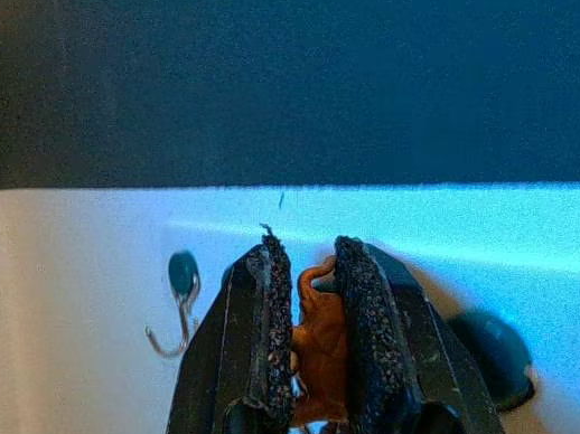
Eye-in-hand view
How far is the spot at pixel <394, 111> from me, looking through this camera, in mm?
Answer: In camera coordinates, the spot at pixel <394, 111> has a depth of 106 mm.
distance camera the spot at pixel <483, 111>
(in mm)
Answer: The estimated depth of the spot at pixel <483, 111> from the camera is 91 mm.
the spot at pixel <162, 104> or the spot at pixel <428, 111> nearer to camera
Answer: Of the spot at pixel <162, 104> and the spot at pixel <428, 111>, the one in front from the camera's view is the spot at pixel <428, 111>.
